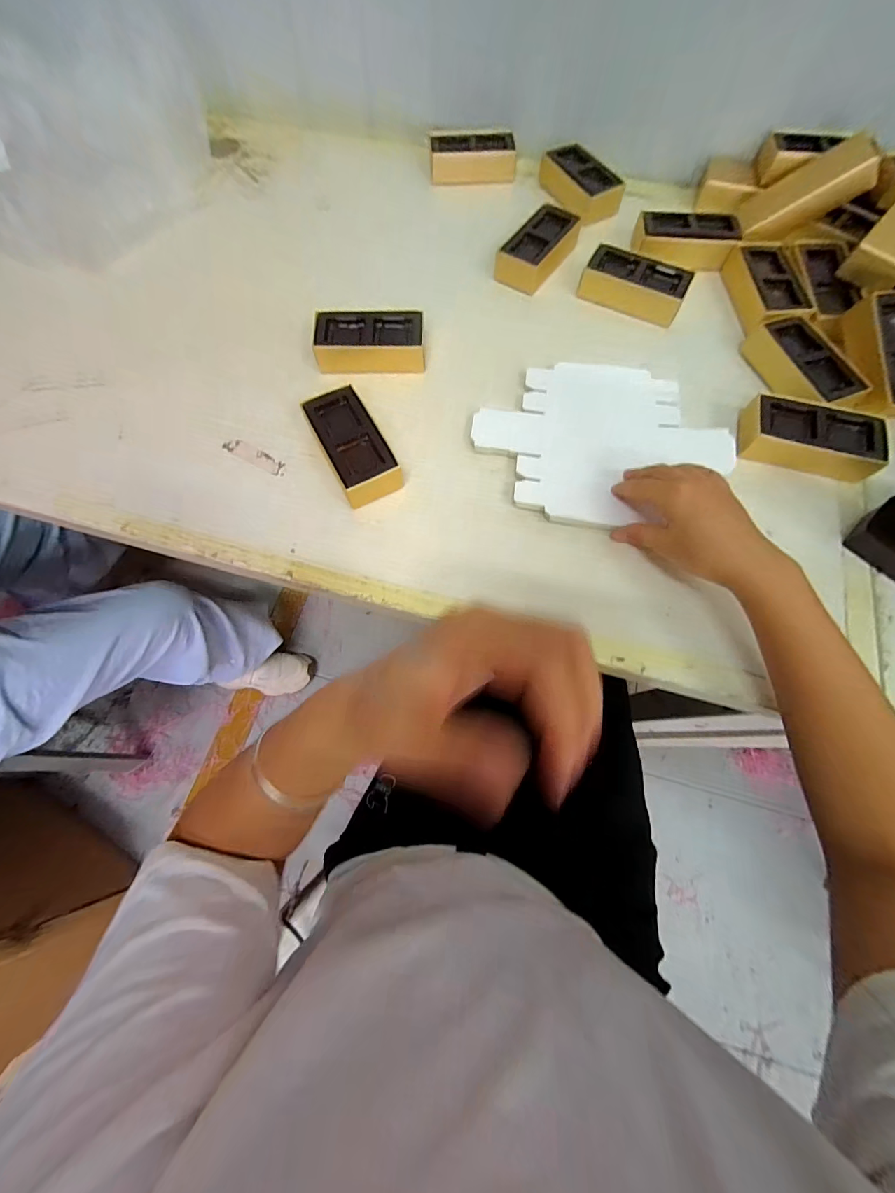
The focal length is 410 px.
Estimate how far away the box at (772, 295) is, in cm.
46.3
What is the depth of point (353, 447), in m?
0.37
